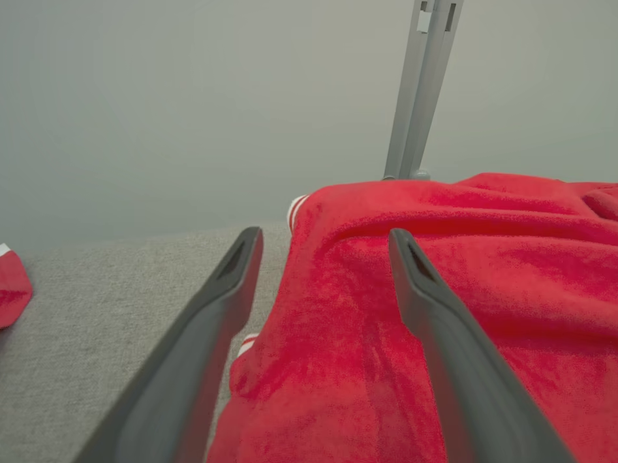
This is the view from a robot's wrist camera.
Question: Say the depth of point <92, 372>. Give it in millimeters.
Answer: About 150 mm

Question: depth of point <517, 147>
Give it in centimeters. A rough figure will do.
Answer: About 57 cm

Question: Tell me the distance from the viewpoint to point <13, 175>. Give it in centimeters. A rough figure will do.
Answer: About 44 cm

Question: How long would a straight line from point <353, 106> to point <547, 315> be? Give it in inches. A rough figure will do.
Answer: About 17 in

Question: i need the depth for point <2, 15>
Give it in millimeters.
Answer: About 329 mm

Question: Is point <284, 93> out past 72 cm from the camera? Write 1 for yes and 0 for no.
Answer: 0

